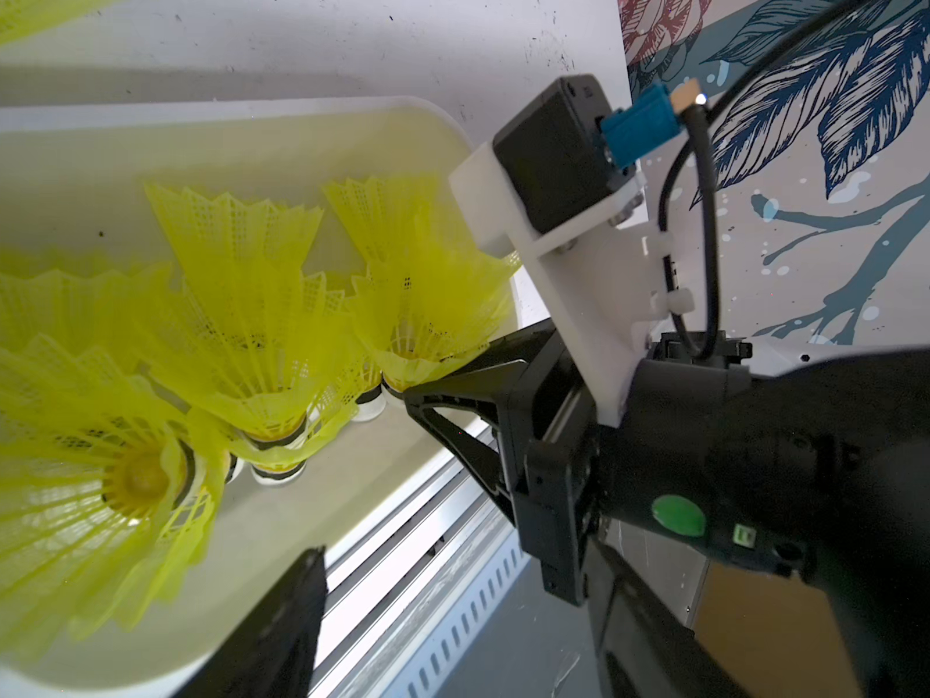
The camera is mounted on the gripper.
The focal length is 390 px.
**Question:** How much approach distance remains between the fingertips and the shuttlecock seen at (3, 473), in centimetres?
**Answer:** 2.2 cm.

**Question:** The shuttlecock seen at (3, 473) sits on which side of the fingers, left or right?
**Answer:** That's left.

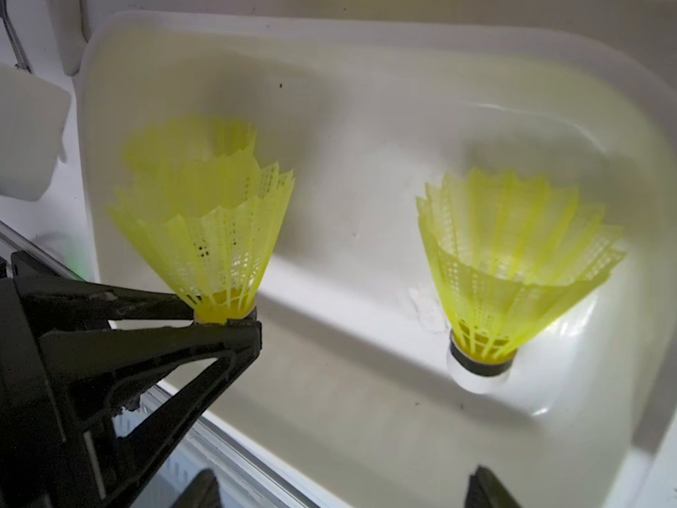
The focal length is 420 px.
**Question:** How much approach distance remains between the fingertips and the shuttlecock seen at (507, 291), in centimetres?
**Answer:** 6.1 cm.

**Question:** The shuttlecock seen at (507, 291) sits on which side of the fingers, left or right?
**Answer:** That's right.

